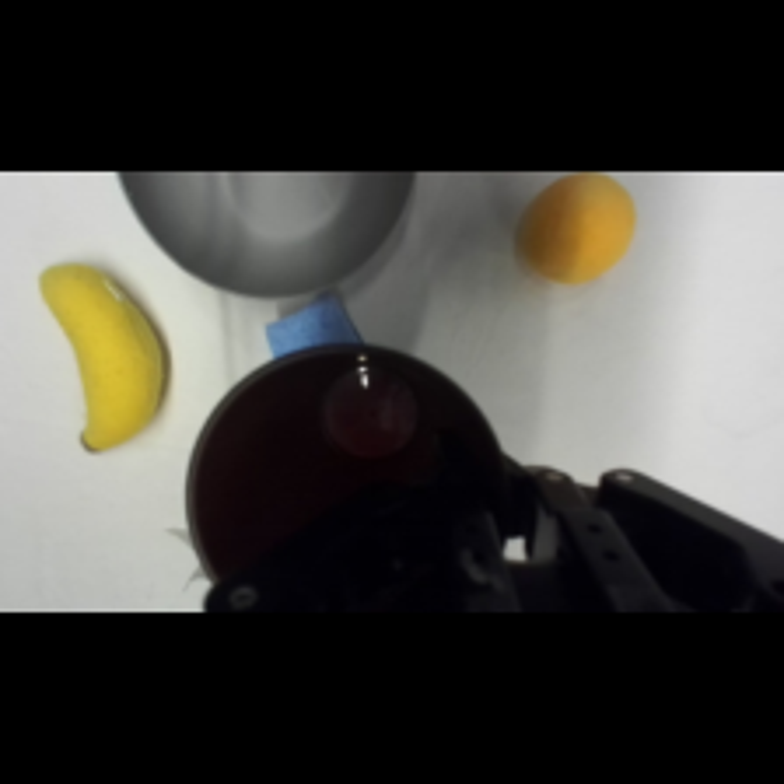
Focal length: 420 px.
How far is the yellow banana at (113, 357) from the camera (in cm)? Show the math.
Real size ≈ 12.7 cm
Edges: (88, 264), (135, 436)
Size in the image = sqrt((135 - 88)^2 + (436 - 264)^2) = 178 px
Distance = focal length * real size / size in the image = 420 * 12.7 / 178 = 30.0 cm
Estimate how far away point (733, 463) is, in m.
0.346
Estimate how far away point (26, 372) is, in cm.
33.9
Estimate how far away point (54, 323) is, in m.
0.329
